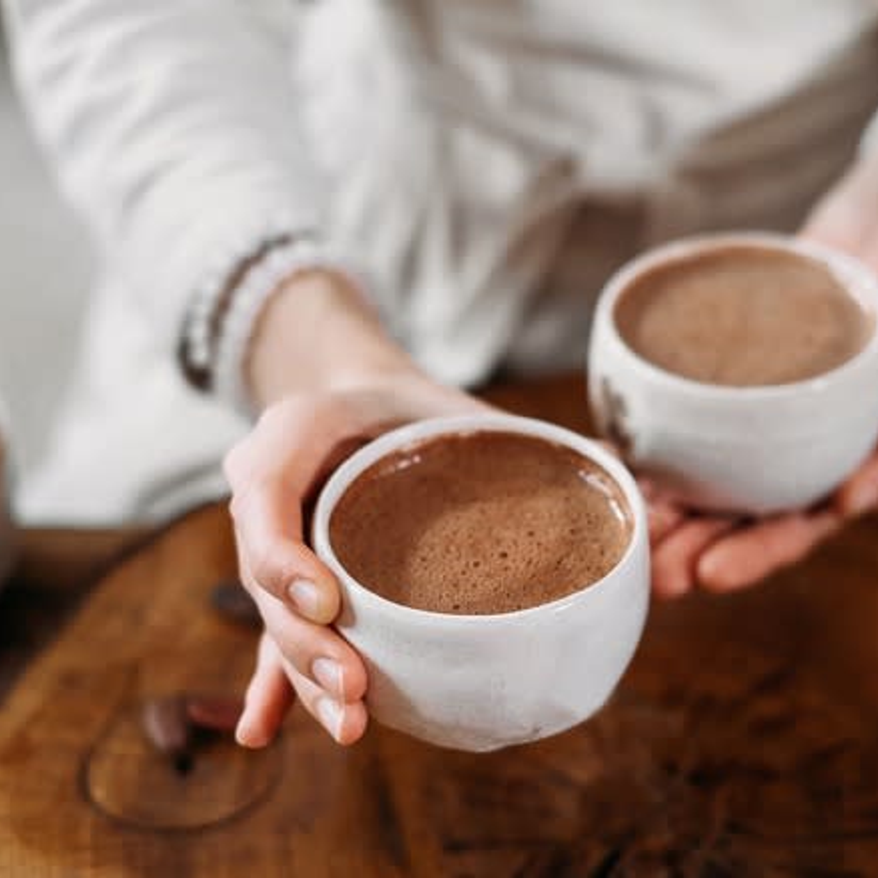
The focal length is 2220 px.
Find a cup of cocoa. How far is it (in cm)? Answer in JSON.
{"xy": [486, 576], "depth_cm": 62.4}
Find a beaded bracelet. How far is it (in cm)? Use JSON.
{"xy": [241, 315], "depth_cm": 78.6}
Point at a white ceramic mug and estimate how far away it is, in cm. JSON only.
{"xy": [494, 648], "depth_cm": 59.5}
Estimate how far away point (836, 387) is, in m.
0.690
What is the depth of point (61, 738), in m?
0.714
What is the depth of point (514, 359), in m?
0.926
